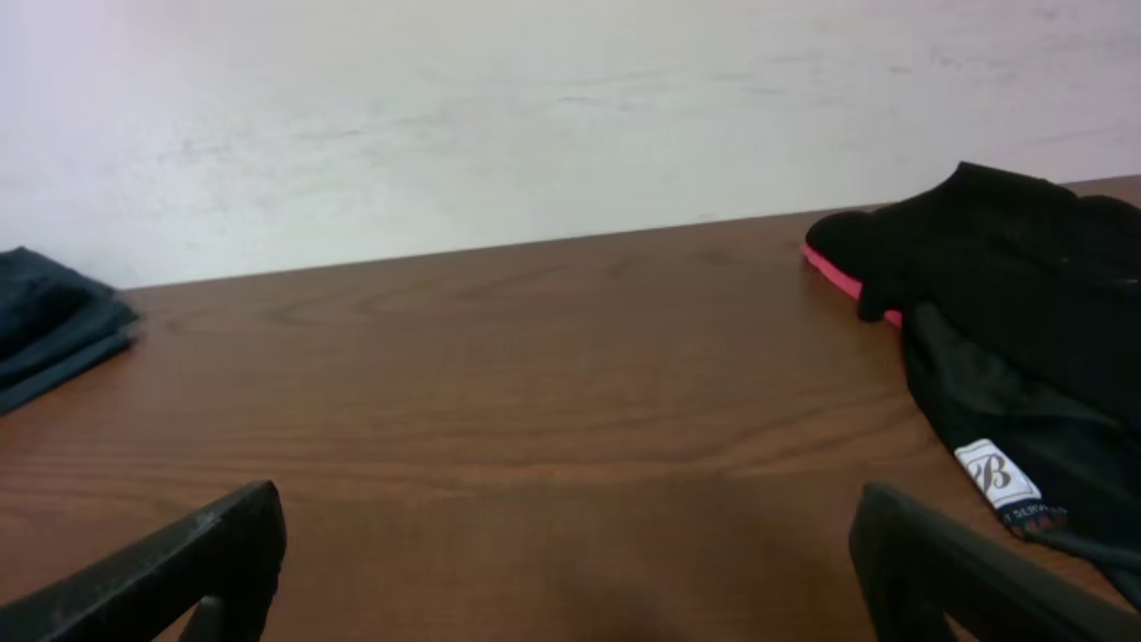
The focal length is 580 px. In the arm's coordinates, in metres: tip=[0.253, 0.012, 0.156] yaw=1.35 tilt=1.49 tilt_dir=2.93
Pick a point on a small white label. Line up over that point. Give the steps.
Small white label: pixel (1001, 478)
Where the gripper would land: below the image
Error right in the image ≈ 0.185 m
Error up in the image ≈ 0.139 m
Image right, in the arm's axes = (cos(yaw), sin(yaw)) = (cos(1.35), sin(1.35)) = (0.219, 0.976)
Image up, in the arm's axes = (-sin(yaw), cos(yaw)) = (-0.976, 0.219)
Move = error right · image right + error up · image up = 0.185 · (0.219, 0.976) + 0.139 · (-0.976, 0.219) = (-0.095, 0.211) m
Goal = tip + move = (0.253, 0.012) + (-0.095, 0.211) = (0.158, 0.223) m
Distance to move = √((-0.095)² + 0.211²) = 0.231 m
Lined up before moving (within 0.02 m)? 0.231 ≥ 0.02, so no
